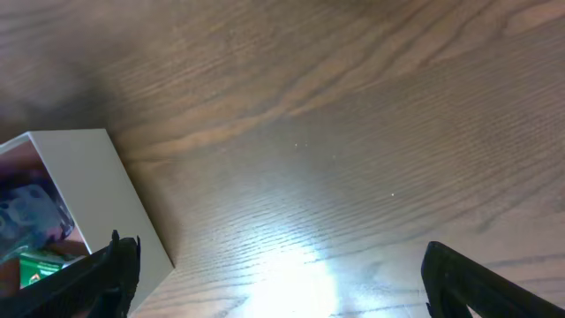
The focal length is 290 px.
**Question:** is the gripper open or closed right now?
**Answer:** it's open

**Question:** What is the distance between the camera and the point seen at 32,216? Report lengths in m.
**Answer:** 0.309 meters

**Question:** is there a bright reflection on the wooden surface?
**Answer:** yes, near the bottom

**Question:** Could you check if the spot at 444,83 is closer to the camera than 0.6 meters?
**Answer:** yes

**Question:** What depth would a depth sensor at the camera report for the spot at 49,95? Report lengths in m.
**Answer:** 0.340 meters

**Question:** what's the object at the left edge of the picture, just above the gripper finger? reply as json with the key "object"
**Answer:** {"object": "white open box"}

